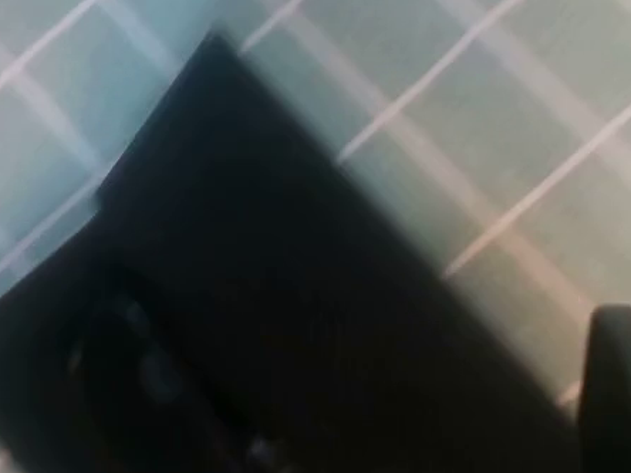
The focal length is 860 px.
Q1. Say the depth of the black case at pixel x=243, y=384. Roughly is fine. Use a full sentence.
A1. The black case at pixel x=243, y=384 sits 22 centimetres from the camera.

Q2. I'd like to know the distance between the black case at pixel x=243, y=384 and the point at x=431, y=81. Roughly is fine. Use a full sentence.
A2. The distance from the black case at pixel x=243, y=384 to the point at x=431, y=81 is 12 centimetres.

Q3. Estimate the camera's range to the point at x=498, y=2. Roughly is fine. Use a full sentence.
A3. The point at x=498, y=2 lies at roughly 28 centimetres from the camera.

